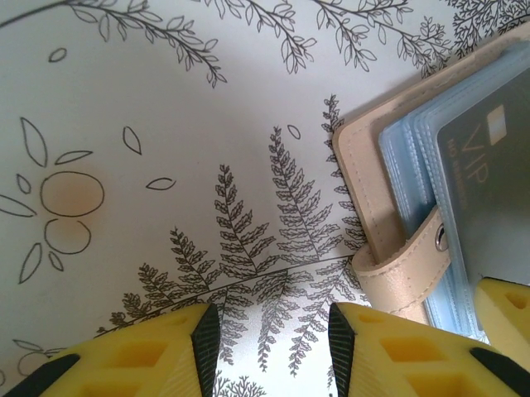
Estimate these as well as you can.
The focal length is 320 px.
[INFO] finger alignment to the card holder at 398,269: 3.8 centimetres to the right, 1.0 centimetres up
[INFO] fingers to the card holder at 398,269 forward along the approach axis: 0.9 centimetres
